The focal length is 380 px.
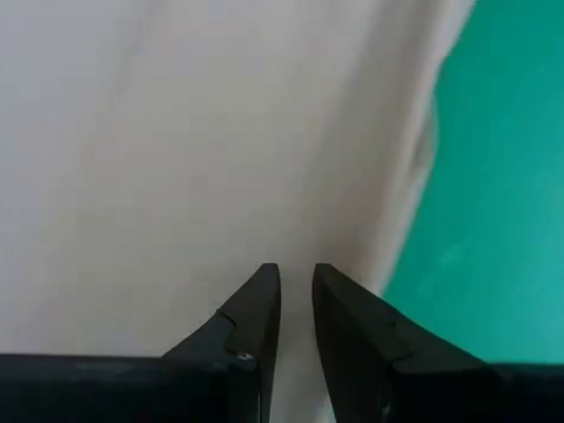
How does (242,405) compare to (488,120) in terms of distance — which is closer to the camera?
(242,405)

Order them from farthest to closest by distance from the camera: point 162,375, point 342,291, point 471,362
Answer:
point 342,291
point 471,362
point 162,375

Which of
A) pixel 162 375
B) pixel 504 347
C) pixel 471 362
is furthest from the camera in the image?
pixel 504 347

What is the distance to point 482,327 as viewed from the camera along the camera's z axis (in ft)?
0.461

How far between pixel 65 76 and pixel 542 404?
6.49 inches

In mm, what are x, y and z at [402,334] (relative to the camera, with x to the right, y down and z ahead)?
(20, 21, 67)

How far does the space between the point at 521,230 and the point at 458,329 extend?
0.140 feet

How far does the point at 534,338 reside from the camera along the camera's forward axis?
14.2 cm

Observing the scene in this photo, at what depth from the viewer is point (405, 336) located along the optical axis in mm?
66

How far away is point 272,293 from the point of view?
0.275 ft

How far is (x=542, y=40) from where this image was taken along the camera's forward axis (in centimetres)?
15.2

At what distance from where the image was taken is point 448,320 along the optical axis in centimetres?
14.0

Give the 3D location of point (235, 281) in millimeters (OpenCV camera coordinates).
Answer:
(-17, 26, 140)

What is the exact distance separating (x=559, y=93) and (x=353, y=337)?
0.138 m

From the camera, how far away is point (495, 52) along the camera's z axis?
0.150 m

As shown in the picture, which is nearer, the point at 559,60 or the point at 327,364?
the point at 327,364

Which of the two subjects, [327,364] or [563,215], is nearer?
[327,364]

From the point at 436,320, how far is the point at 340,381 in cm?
7.4

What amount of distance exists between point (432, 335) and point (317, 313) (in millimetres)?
33

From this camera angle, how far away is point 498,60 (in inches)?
5.91

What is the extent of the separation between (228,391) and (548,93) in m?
0.167

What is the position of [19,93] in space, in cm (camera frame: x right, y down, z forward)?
(-10.1, -4.6, 13.8)

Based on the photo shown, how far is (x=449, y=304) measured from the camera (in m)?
0.141
